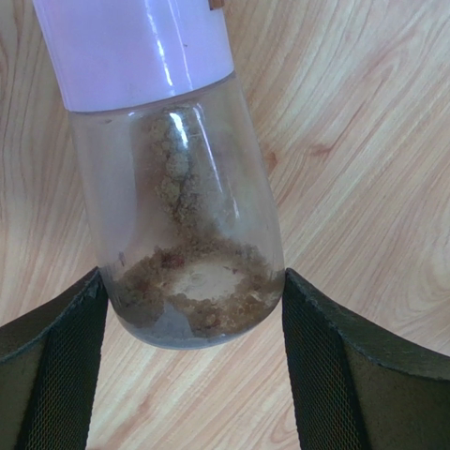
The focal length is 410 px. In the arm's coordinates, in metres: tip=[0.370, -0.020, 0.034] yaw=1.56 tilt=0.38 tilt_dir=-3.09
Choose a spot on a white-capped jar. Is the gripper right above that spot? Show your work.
White-capped jar: pixel (180, 206)
Spot straight below the gripper: (196, 278)
Error right in the picture ≈ -0.004 m
Error up in the picture ≈ 0.035 m
Picture right, in the arm's axes = (cos(yaw), sin(yaw)) = (cos(1.56), sin(1.56)) = (0.011, 1.000)
Picture up, in the arm's axes = (-sin(yaw), cos(yaw)) = (-1.000, 0.011)
Move = error right × picture right + error up × picture up = -0.004 × (0.011, 1.000) + 0.035 × (-1.000, 0.011) = (-0.035, -0.004) m
Goal = tip + move = (0.370, -0.020) + (-0.035, -0.004) = (0.335, -0.024) m
Distance to move = √((-0.035)² + (-0.004)²) = 0.035 m
Lined up (within 0.02 m)? 0.035 ≥ 0.02, so no
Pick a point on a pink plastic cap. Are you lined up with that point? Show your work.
Pink plastic cap: pixel (139, 51)
Spot straight below the gripper: (196, 278)
Error right in the picture ≈ -0.016 m
Error up in the picture ≈ 0.078 m
Picture right, in the arm's axes = (cos(yaw), sin(yaw)) = (cos(1.56), sin(1.56)) = (0.011, 1.000)
Picture up, in the arm's axes = (-sin(yaw), cos(yaw)) = (-1.000, 0.011)
Move = error right × picture right + error up × picture up = -0.016 × (0.011, 1.000) + 0.078 × (-1.000, 0.011) = (-0.078, -0.015) m
Goal = tip + move = (0.370, -0.020) + (-0.078, -0.015) = (0.292, -0.035) m
Distance to move = √((-0.078)² + (-0.015)²) = 0.079 m
Lined up (within 0.02 m)? 0.079 ≥ 0.02, so no
